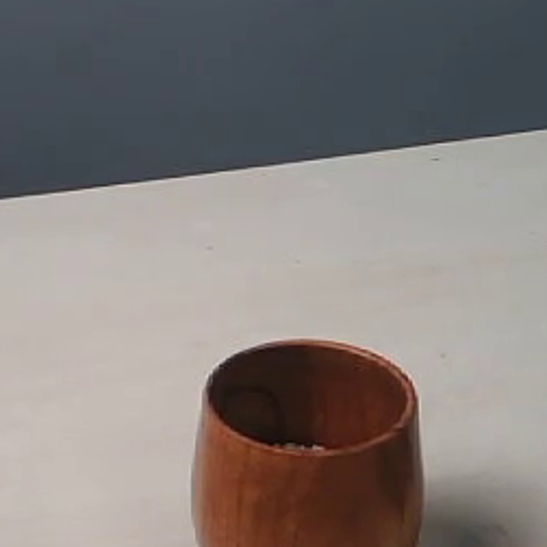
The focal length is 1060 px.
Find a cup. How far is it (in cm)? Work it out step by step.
Location: (307, 454)
Edge pixels: (194, 484), (422, 484)
Apparent size = 422 - 194 = 228 px
Real size ≈ 7.1 cm
Distance from the camera = focal length * real size / apparent size = 1060 * 7.1 / 228 = 33.0 cm
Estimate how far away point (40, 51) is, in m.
0.913
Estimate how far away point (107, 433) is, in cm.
46.9
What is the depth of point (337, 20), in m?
0.945
